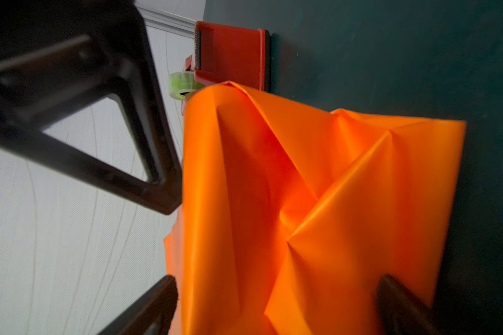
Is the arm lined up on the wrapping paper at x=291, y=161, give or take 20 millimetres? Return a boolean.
false
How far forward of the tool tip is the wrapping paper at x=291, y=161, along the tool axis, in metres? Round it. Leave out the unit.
0.02
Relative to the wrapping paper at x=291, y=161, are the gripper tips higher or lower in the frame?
lower
